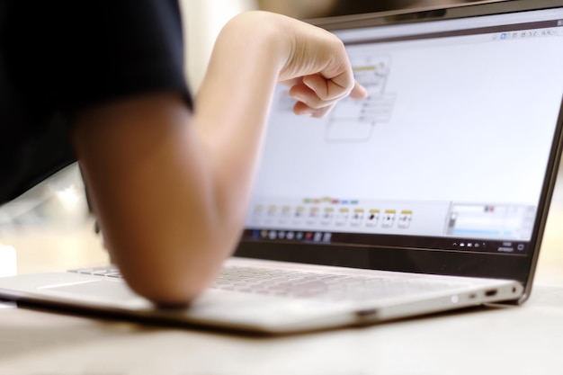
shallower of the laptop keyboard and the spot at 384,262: The laptop keyboard.
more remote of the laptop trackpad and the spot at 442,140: The spot at 442,140.
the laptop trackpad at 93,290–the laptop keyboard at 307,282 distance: 5.8 in.
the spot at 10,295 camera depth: 27.8 in.
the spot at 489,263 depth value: 30.1 in.
